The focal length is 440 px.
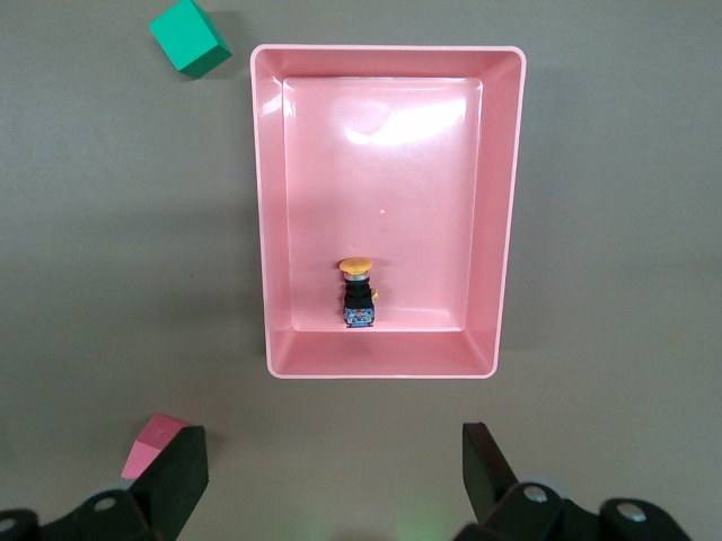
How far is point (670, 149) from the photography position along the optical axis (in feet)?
1.63

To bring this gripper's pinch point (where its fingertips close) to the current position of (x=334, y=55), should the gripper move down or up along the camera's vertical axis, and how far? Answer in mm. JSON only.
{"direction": "up", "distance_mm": 259}

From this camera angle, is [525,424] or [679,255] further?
[525,424]

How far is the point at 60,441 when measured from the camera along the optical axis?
59.8cm

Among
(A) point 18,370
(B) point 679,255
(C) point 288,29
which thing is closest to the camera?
(C) point 288,29

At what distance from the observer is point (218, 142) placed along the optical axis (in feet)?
1.61

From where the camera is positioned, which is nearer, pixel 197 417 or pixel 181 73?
pixel 181 73

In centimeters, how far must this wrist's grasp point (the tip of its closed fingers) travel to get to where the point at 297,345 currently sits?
36.8

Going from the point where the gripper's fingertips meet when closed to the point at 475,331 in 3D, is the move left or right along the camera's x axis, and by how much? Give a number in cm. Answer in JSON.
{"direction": "right", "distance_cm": 14.4}

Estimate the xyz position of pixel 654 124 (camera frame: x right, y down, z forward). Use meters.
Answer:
(0.330, -0.167, 0.489)

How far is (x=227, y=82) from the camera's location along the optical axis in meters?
0.47

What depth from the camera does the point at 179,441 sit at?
136 mm

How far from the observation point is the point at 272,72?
1.397 ft

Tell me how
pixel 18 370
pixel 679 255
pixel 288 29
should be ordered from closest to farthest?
1. pixel 288 29
2. pixel 679 255
3. pixel 18 370

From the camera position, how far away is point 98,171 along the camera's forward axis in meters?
0.50

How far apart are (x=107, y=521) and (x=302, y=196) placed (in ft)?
1.43

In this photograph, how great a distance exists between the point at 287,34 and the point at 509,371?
1.590ft

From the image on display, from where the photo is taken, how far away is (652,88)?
0.48 m

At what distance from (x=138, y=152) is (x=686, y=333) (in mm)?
711

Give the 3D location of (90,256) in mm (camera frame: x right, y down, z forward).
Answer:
(-331, -19, 527)

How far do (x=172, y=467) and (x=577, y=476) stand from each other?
2.159 feet

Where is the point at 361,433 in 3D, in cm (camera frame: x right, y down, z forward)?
(-0.2, 22.1, 59.8)

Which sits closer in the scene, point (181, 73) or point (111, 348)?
point (181, 73)

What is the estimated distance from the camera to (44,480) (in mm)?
615

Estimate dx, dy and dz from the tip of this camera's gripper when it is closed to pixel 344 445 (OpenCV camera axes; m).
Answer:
(-0.015, 0.181, 0.439)

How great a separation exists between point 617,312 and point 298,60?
48.1 centimetres

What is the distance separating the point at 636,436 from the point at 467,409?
0.24 meters
